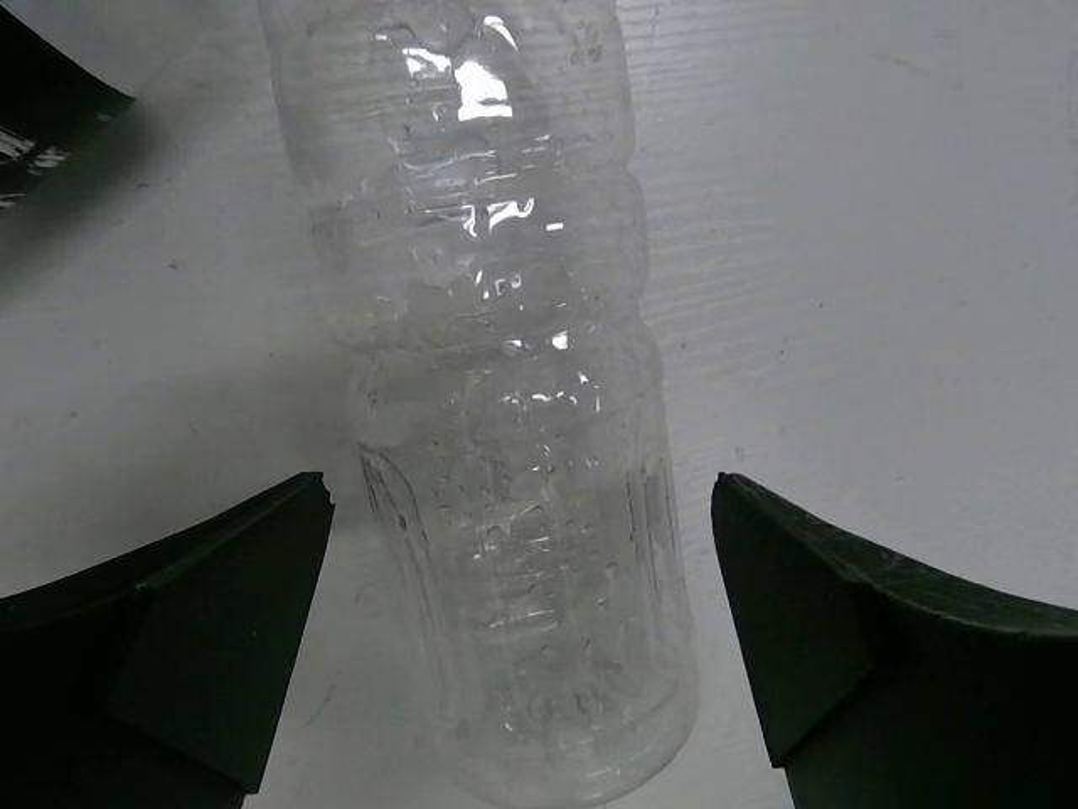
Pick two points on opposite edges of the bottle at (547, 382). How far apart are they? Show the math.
True size ≈ 7.9 cm
Edge pixels: (351, 416), (660, 363)
Size in pixels = √((660 - 351)² + (416 - 363)²) = 314 px
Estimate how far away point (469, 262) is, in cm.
15.1
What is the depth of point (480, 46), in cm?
14.4
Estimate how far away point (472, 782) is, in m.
0.192
